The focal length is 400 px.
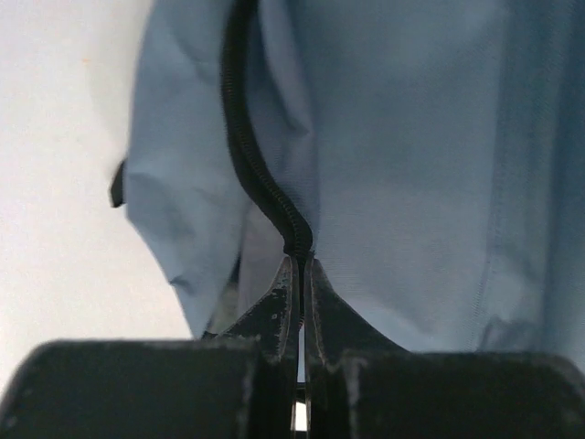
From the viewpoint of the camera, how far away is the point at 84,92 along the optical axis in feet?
0.817

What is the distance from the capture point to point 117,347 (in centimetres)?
3.4

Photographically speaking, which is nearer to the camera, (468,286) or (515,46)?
(515,46)

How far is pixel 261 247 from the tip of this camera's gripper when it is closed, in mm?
62

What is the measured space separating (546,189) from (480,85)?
0.175ft

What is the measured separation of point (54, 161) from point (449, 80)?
9.79 inches

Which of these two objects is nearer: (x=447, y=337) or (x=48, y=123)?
(x=447, y=337)

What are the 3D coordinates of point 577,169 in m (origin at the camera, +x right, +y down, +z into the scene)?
(0.117, -0.020, 0.156)

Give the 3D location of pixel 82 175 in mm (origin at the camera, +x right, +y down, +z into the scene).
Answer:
(-140, -30, 267)

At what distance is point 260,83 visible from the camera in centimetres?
17.5

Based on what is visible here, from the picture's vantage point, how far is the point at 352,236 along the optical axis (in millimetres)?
191

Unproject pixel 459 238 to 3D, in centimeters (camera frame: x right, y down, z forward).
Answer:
(7.9, 0.9, 18.2)

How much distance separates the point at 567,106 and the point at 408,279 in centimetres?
10.1

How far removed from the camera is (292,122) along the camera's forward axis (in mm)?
177

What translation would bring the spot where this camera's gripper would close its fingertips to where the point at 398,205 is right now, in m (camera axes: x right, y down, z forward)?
(0.046, -0.024, 0.035)

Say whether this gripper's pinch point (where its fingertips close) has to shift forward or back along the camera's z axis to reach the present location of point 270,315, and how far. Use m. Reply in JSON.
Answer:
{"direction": "back", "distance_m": 0.059}

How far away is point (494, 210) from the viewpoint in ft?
0.573

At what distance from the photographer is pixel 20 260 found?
0.976 feet

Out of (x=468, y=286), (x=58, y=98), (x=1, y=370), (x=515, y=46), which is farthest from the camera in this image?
(x=1, y=370)

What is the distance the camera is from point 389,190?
184mm

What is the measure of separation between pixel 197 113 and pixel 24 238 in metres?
0.188

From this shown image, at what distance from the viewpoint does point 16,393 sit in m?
0.032

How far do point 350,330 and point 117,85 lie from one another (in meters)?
0.227

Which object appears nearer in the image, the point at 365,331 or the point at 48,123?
the point at 365,331

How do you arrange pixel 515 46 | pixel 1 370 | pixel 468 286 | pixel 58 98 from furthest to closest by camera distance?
pixel 1 370 > pixel 58 98 > pixel 468 286 > pixel 515 46

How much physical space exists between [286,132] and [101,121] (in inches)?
5.58

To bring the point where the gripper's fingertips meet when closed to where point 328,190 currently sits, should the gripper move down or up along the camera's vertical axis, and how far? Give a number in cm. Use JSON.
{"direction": "up", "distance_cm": 3.1}
